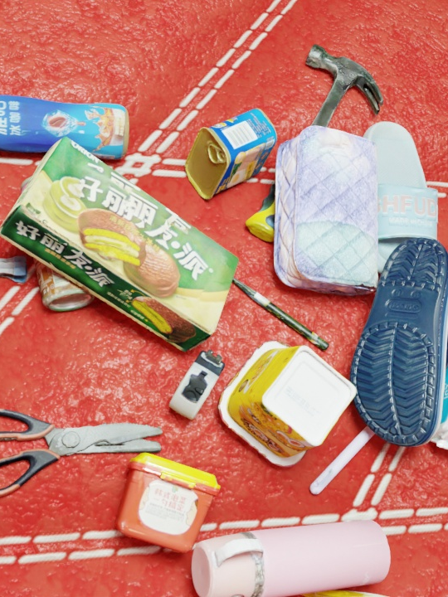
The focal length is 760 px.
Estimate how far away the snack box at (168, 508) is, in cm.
75.3
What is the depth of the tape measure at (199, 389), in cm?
81.5
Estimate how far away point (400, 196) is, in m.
0.965
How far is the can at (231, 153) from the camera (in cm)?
92.9
